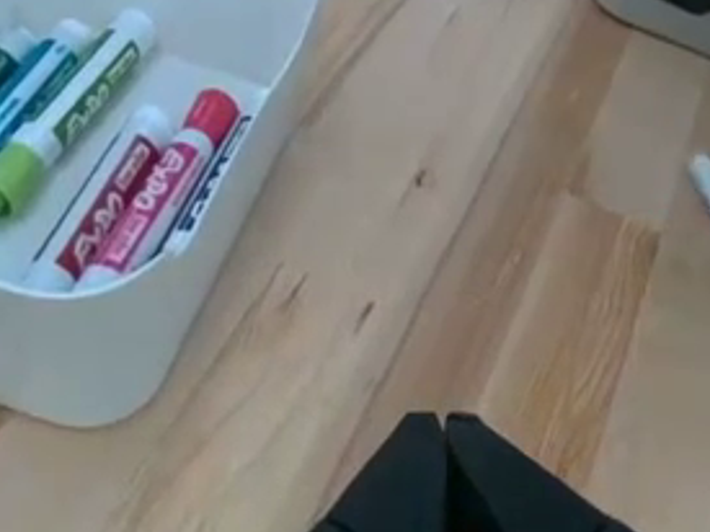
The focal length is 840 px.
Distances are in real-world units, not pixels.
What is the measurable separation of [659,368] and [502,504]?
25.6cm

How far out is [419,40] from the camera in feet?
1.38

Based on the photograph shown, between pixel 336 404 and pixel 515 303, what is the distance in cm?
8.5

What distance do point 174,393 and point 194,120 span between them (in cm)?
11.3

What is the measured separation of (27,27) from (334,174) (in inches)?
5.61

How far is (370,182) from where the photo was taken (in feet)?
1.16

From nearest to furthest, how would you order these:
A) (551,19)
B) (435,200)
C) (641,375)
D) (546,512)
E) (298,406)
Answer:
(546,512) < (298,406) < (641,375) < (435,200) < (551,19)

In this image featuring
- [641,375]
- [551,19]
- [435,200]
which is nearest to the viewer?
[641,375]

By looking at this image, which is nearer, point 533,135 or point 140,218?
point 140,218

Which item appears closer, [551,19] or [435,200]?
[435,200]

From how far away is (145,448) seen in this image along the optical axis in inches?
10.36

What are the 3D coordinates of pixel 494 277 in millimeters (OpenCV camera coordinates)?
(55, 5, 329)

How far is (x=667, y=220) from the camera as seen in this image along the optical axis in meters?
0.36

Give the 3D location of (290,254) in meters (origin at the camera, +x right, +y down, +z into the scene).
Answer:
(-0.024, -0.004, 0.321)

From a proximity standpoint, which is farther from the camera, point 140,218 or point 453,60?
point 453,60

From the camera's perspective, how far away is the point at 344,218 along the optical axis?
1.105 ft

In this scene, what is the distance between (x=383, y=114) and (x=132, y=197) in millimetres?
128

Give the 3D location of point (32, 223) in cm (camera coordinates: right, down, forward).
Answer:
(-11.6, -1.5, 30.3)

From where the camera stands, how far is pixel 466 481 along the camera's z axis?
8.5cm

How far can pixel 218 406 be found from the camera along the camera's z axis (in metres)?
0.28

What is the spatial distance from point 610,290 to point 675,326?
0.03 m

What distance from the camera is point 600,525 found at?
2.86 inches

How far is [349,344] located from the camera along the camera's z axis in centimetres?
29.9
